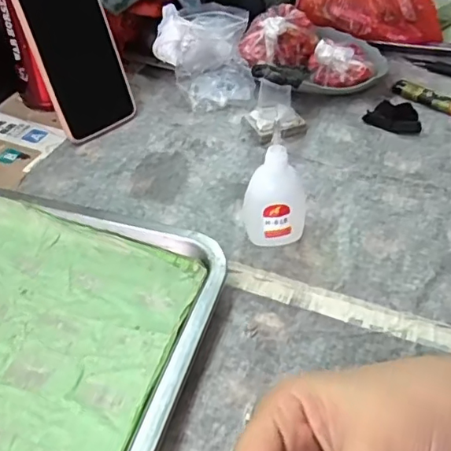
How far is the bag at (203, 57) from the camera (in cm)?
56.8
